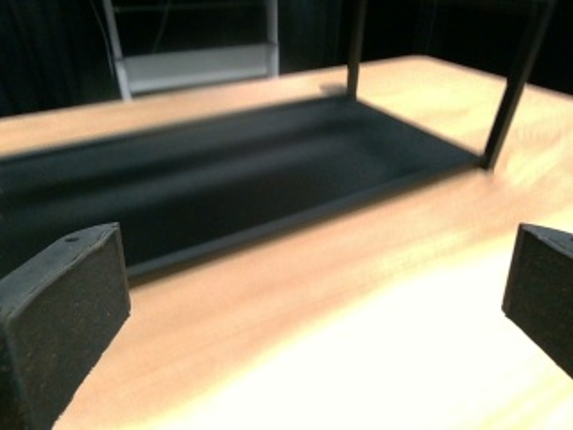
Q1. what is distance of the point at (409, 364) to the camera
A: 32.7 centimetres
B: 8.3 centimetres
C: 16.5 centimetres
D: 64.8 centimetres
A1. C

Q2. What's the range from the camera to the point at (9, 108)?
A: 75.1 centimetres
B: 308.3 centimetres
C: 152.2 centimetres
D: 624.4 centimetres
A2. C

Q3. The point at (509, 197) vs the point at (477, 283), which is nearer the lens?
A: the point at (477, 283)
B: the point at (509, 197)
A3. A

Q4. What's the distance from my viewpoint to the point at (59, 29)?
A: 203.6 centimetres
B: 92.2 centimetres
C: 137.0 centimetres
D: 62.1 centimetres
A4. C

